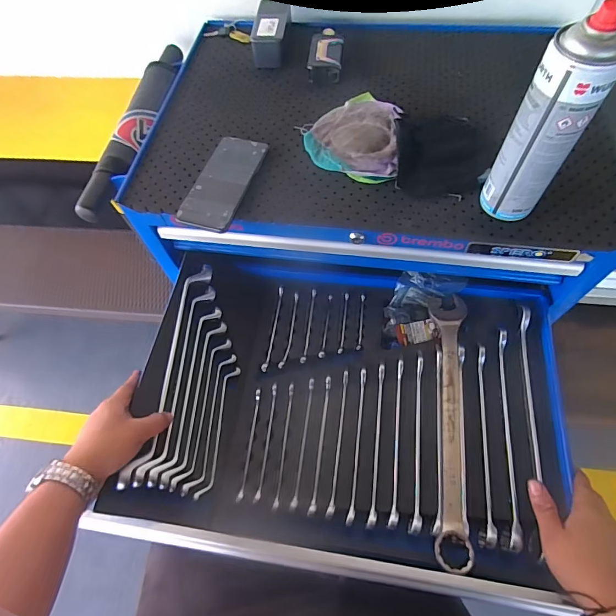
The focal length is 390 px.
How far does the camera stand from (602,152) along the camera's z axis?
0.520 meters

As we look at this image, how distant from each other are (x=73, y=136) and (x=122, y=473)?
1.831 meters

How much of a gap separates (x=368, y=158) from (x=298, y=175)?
0.098 m

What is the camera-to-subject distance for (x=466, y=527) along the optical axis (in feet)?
1.527

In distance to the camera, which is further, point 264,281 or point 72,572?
point 72,572

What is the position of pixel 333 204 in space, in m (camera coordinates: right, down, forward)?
(0.033, -0.138, 0.515)

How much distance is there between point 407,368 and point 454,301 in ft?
0.460

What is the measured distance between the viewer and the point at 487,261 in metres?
0.520

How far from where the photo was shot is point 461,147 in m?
0.543

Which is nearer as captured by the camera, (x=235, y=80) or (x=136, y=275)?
(x=235, y=80)

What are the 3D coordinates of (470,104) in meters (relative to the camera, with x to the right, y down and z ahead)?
(0.248, -0.310, 0.591)

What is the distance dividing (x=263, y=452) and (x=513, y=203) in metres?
0.449

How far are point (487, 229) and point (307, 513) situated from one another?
422mm

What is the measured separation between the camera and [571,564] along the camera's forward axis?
40.1 centimetres

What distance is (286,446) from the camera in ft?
1.745

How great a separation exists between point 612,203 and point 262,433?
21.38 inches

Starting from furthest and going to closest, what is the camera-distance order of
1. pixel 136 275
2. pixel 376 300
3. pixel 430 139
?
pixel 136 275 → pixel 376 300 → pixel 430 139

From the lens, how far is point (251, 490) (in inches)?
19.93

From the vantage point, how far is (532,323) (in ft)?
1.873

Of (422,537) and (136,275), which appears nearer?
(422,537)

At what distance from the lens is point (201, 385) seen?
55.3cm

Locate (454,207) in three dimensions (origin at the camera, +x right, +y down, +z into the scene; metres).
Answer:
(0.189, -0.131, 0.502)

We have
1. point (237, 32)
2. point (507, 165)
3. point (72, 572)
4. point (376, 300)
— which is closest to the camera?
point (507, 165)
